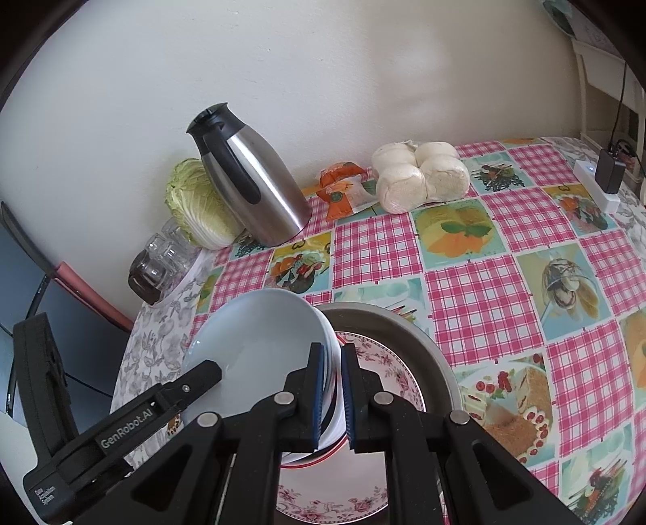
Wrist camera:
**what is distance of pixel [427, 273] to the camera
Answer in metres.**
About 0.291 m

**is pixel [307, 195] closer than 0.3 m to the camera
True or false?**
False

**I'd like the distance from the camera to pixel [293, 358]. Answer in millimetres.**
About 146 mm

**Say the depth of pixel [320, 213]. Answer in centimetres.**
About 45.9 cm

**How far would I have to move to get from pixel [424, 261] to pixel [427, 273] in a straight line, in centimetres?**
About 1.9 cm

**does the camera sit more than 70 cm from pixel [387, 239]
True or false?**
False

